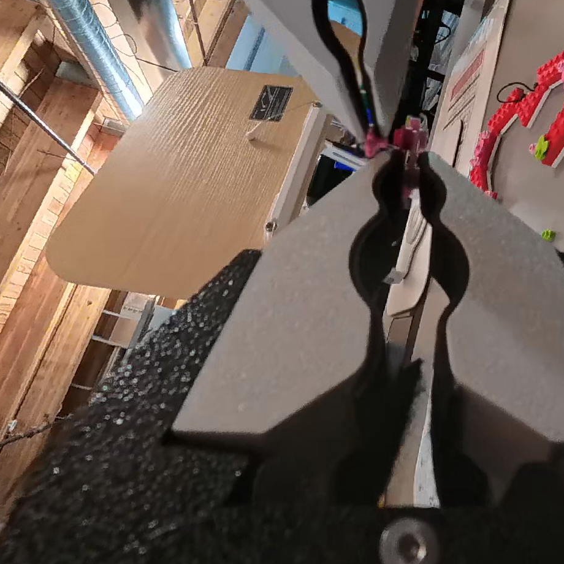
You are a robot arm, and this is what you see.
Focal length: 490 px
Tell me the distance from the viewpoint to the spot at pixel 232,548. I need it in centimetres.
Approx. 5.7 cm.
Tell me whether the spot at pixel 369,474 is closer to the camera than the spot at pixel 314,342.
No.
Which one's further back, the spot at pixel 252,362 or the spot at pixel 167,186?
The spot at pixel 167,186.
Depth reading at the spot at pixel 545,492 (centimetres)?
Approx. 5.6 cm.
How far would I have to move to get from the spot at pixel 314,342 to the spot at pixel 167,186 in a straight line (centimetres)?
Approx. 53.7 cm.
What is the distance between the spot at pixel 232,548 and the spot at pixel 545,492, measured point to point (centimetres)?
Approx. 3.5 cm.
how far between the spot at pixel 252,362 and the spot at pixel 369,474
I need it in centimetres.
Approx. 39.8 cm.
